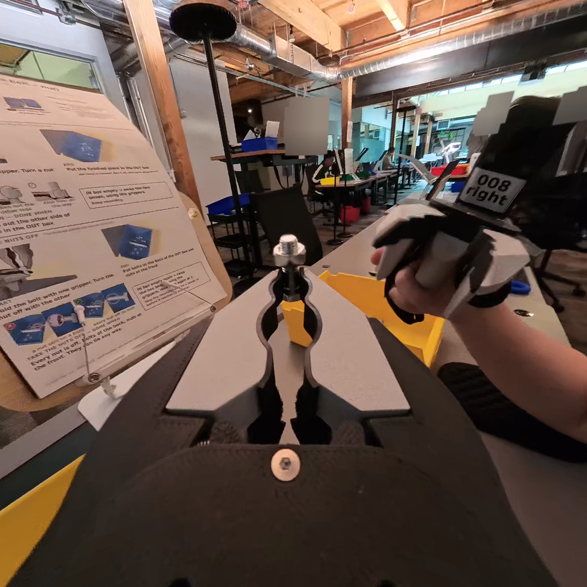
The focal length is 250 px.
In camera coordinates, the silver bolt @ [288, 286] has a depth of 0.14 m.
The photo places the silver nut @ [289, 256] at a depth of 0.13 m.
The distance between the lens and the stand @ [95, 241] is 0.34 m.
